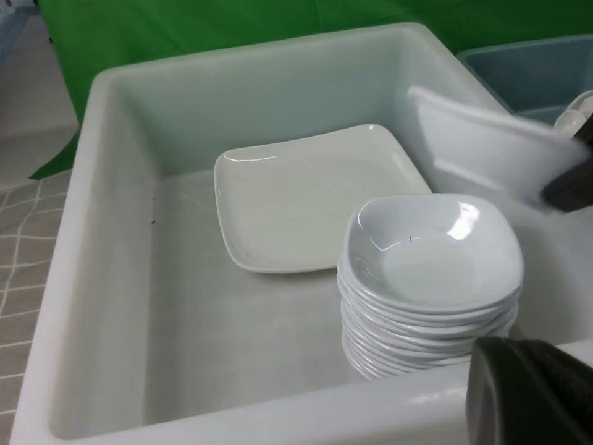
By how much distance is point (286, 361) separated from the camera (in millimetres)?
506

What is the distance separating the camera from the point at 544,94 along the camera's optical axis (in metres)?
0.79

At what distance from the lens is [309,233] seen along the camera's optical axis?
2.069 feet

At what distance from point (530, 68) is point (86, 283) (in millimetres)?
636

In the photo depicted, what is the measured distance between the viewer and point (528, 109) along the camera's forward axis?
79.3 cm

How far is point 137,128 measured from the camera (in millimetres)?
702

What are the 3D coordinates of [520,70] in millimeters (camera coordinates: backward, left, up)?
(-759, -304, 207)

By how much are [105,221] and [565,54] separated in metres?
0.64

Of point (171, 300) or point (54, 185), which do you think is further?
point (54, 185)

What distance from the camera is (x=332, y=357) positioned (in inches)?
19.85

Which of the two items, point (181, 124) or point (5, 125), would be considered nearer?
point (181, 124)

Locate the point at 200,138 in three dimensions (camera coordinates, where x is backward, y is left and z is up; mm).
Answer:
(-732, 125, 110)

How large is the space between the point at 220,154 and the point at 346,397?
49.6 cm

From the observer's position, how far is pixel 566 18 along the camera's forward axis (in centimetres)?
75.4

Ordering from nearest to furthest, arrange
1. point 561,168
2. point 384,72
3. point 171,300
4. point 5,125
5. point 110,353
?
point 561,168 → point 110,353 → point 171,300 → point 384,72 → point 5,125

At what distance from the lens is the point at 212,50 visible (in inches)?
27.92

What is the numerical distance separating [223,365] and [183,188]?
30.1 centimetres

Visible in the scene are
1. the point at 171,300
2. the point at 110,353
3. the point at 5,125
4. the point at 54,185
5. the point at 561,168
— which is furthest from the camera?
the point at 5,125

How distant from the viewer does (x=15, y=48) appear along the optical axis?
4.593 ft

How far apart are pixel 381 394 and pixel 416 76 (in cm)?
47.1

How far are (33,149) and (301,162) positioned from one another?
52.0 centimetres

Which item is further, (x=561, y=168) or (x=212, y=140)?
(x=212, y=140)

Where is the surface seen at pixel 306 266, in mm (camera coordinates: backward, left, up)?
(-582, -11, -46)
